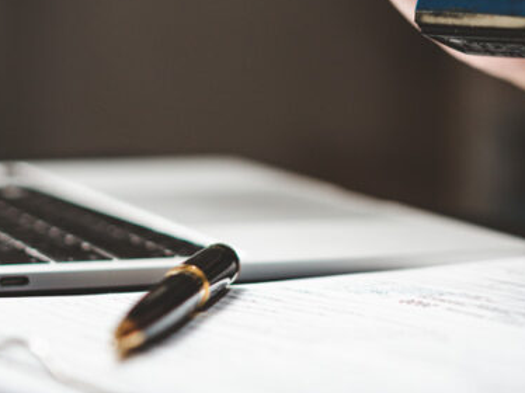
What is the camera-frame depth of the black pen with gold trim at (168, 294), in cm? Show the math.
Edges: (113, 349), (238, 254)
True size across the view ≈ 5.2 cm
Size in the image = √((238 - 113)² + (349 - 254)²) = 157 px
Focal length ≈ 1200 px
Depth = focal length · true size / size in the image = 1200 · 5.2 / 157 = 39.7 cm
